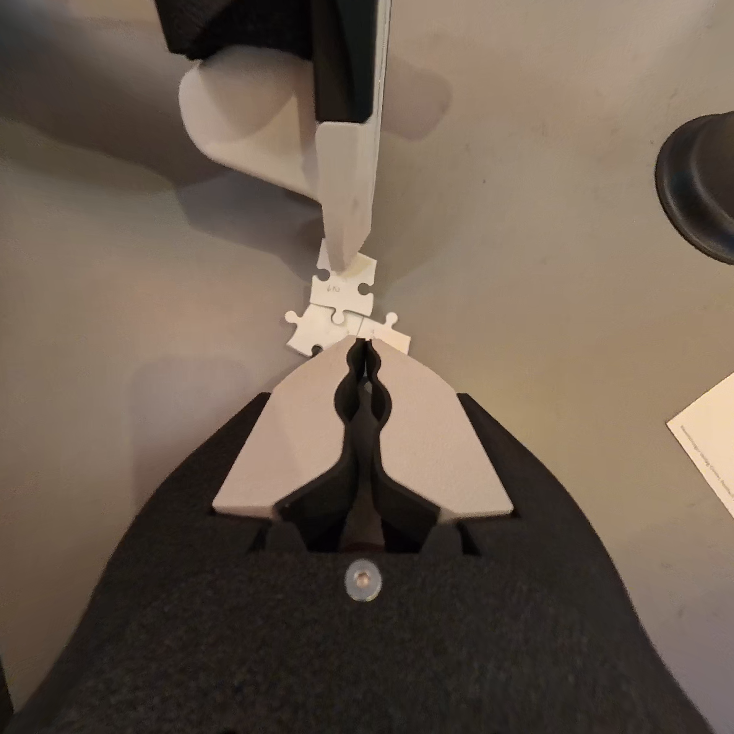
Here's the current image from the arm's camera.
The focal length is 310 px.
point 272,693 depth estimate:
1.5 inches
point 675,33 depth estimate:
7.3 inches
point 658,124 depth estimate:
6.9 inches
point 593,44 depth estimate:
7.1 inches
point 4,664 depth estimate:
4.8 inches
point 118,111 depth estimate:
6.2 inches
